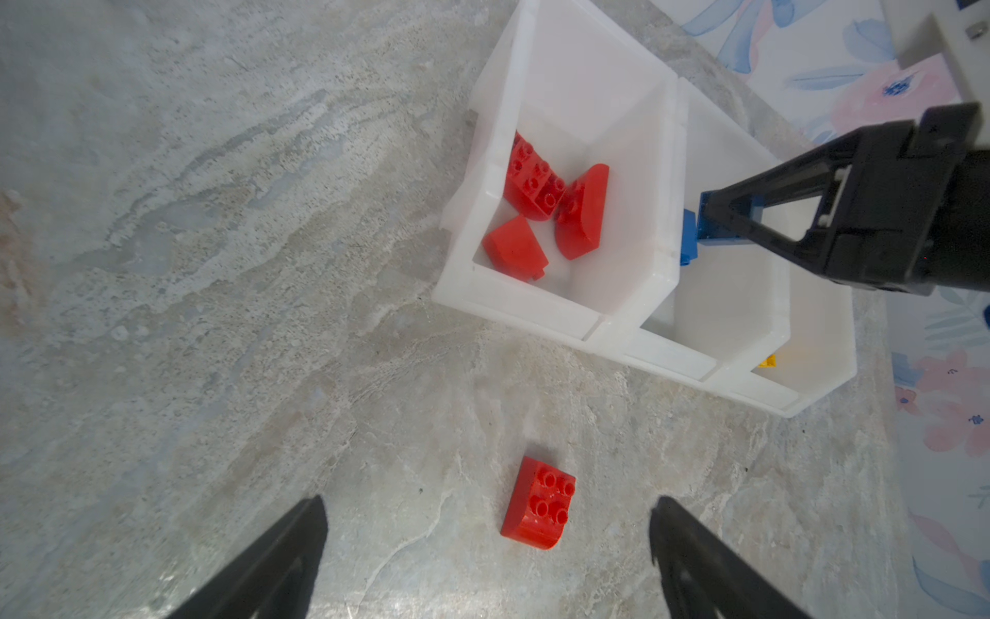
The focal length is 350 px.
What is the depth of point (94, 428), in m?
0.149
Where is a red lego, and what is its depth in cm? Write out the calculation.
Location: (534, 523)
Edge pixels: (512, 496), (567, 513)
Size in the image = sqrt((567 - 512)**2 + (513 - 496)**2) = 58 px
Real size ~ 3.6 cm
Depth = focal length * real size / size in the image = 350 * 3.6 / 58 = 21.7 cm
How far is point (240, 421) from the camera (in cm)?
17.2
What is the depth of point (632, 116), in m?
0.254
